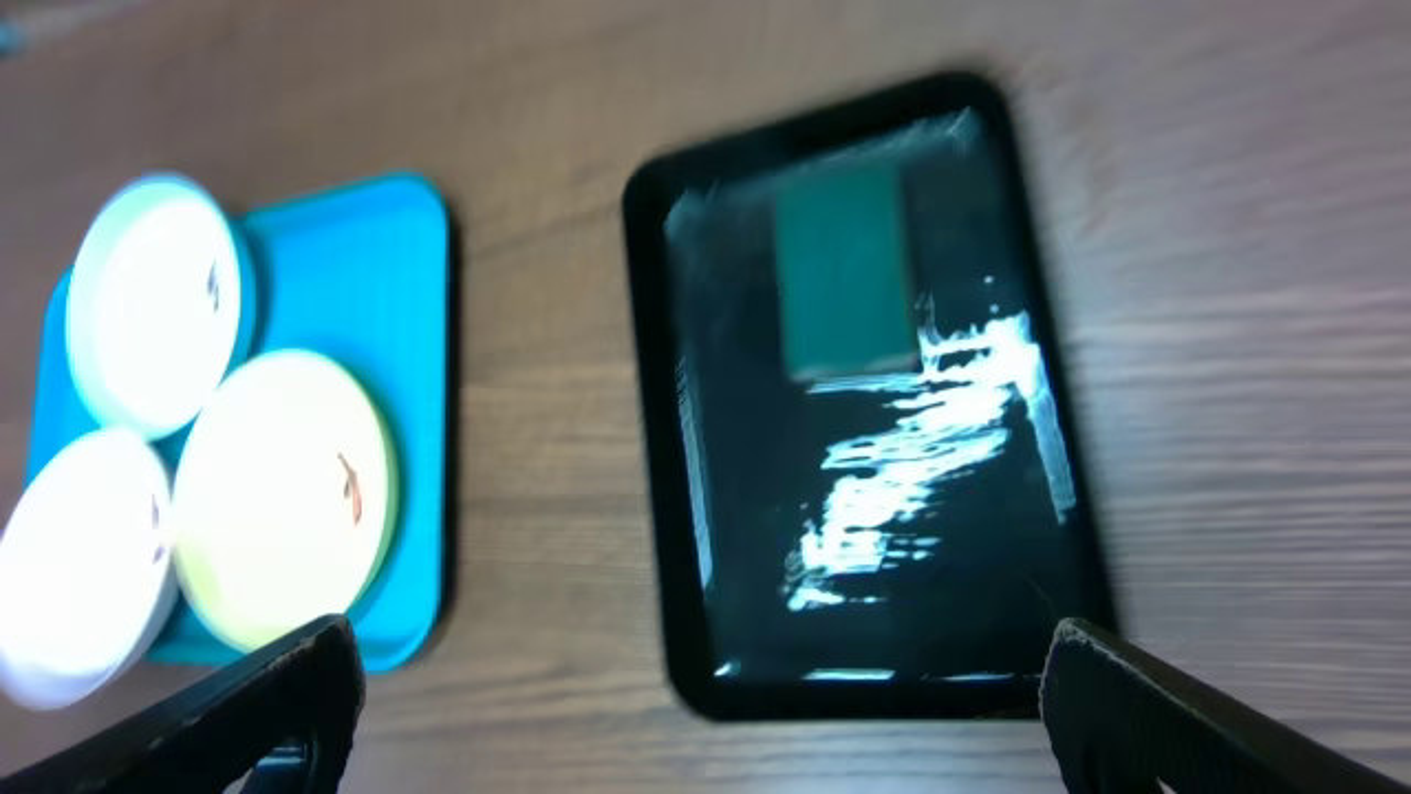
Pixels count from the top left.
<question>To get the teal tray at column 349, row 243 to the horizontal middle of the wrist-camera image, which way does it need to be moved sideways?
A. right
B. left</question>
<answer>A</answer>
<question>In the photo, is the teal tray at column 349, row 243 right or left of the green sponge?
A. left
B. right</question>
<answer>A</answer>
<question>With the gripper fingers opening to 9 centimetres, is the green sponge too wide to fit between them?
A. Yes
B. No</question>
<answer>B</answer>
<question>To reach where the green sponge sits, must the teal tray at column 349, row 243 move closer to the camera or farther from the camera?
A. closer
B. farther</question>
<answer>A</answer>
